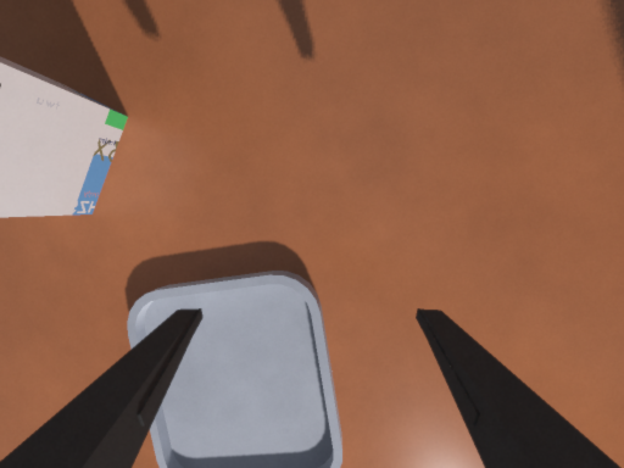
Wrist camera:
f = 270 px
From the lens, the tray @ (245, 375) is about 0.184 m away.
Seen from the camera, point (527, 271) lies at a depth of 0.162 m.
Along the camera's viewing axis, point (239, 401) is 0.187 m out.
Between point (580, 317) and the tray @ (245, 375), the distance is 0.216 m.
